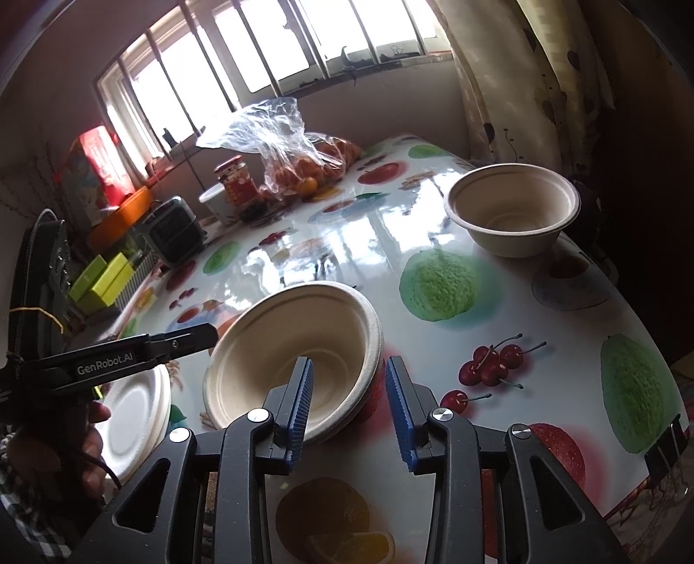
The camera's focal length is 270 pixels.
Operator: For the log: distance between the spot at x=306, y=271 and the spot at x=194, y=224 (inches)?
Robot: 14.3 inches
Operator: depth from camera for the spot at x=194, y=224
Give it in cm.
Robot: Maybe 50.4 centimetres.
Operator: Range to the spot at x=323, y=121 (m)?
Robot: About 0.607 metres from the camera.
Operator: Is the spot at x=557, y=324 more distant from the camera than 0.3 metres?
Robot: nope
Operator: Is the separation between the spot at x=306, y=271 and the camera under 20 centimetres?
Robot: nope
